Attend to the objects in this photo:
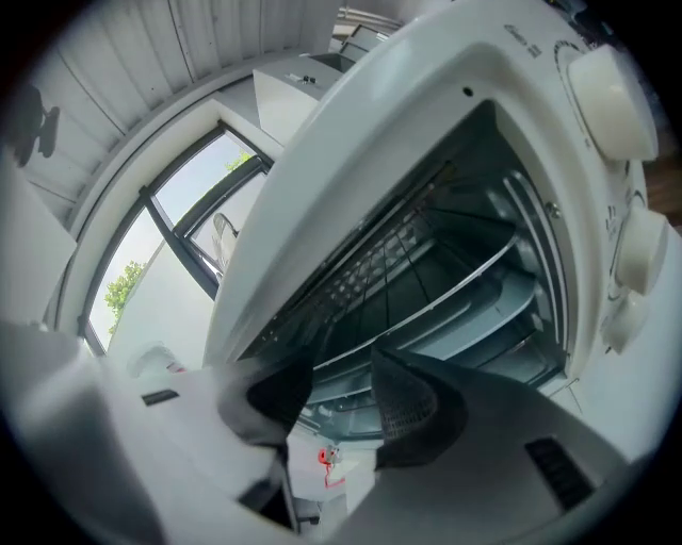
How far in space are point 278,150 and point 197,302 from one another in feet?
3.78

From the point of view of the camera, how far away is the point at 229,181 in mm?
971

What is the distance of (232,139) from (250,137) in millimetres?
330

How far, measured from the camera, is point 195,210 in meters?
0.89

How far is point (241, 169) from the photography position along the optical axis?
99.5cm

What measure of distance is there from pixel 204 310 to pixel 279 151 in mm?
1172

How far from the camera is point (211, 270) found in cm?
92.3

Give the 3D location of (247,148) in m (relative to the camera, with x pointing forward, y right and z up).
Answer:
(1.012, -0.743, 0.974)

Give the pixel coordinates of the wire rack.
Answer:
(394, 251)

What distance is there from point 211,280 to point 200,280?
0.07m

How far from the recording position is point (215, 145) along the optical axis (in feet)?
3.44

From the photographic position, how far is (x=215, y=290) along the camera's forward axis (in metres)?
0.87

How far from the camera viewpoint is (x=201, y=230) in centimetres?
96.9

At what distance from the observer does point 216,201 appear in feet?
3.14

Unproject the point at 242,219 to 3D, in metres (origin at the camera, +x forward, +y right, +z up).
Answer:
(1.103, -0.751, 0.379)
